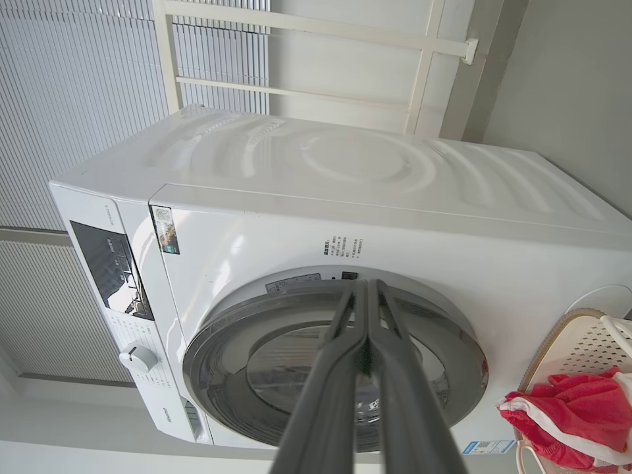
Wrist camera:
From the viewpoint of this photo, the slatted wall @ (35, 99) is 1.310 m away.
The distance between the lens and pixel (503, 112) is 0.864 m.
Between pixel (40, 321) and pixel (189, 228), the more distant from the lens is pixel (40, 321).
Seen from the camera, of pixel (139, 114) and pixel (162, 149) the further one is pixel (139, 114).
